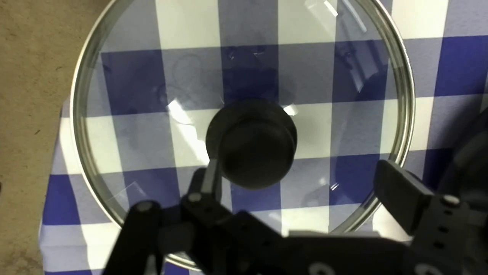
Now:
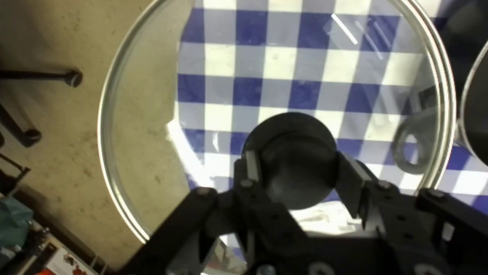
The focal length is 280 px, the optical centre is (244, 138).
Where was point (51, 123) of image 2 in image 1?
out of view
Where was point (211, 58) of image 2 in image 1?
[90, 243]
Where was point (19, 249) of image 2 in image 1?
out of view
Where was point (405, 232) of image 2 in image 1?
on the gripper
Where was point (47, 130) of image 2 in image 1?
out of view
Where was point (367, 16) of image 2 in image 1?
[326, 159]
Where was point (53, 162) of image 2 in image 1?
out of view
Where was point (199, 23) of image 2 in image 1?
[60, 196]
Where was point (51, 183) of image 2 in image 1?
out of view
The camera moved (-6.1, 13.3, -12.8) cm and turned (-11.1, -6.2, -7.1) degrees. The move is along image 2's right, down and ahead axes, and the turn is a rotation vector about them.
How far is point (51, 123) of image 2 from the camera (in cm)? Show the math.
Match in image 1: out of view, so can't triangulate
Estimated depth ≈ 128.1 cm
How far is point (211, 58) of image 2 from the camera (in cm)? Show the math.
Match in image 1: (90, 243)
Lens distortion: small
Without the rotation = (90, 243) rotated by (11.1, 6.2, 7.1) degrees = (126, 165)
Disparity in y = 165 − 58 = 107 px
Pixels from centre = 165 − 138 = 27 px
Depth = (focal length × move down − pixels from centre × move ahead) ÷ disparity = (280 × 13.3 − 27 × (-12.8)) ÷ 107 = (3724 − (-345.6)) ÷ 107 = 4069.6 ÷ 107 = 38.0 cm
